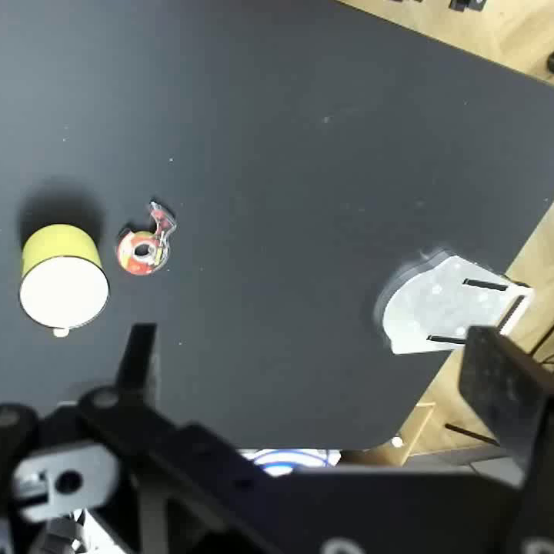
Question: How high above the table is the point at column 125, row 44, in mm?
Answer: 0

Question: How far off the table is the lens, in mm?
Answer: 602

